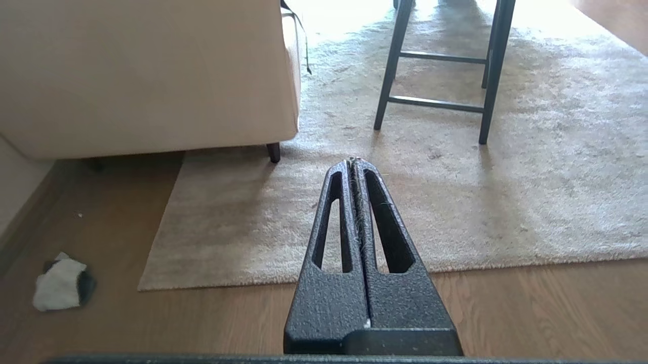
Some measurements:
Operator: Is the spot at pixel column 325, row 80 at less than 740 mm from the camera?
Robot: no
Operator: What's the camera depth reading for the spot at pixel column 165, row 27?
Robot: about 721 mm
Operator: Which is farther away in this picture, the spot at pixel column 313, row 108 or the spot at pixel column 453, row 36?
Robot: the spot at pixel column 453, row 36
